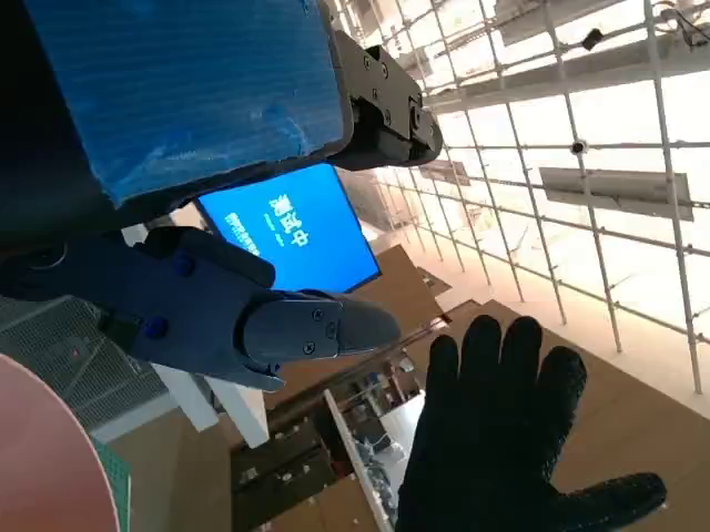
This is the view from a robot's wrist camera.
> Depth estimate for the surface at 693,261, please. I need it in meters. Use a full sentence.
The range from the camera to the surface at 693,261 is 2.62 meters.
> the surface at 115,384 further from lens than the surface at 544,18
No
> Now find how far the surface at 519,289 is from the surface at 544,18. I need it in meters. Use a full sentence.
distance from the surface at 544,18 to the surface at 519,289 is roughly 2.46 meters
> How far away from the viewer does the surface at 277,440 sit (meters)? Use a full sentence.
From where the picture was taken, the surface at 277,440 is about 2.90 meters away.
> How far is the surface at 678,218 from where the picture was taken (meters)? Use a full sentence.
In camera coordinates, the surface at 678,218 has a depth of 2.56 meters.
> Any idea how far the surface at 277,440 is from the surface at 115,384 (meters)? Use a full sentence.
The distance separating the surface at 277,440 and the surface at 115,384 is roughly 1.88 meters.
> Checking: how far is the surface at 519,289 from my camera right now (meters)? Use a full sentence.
Looking through the camera, the surface at 519,289 is about 4.33 meters away.
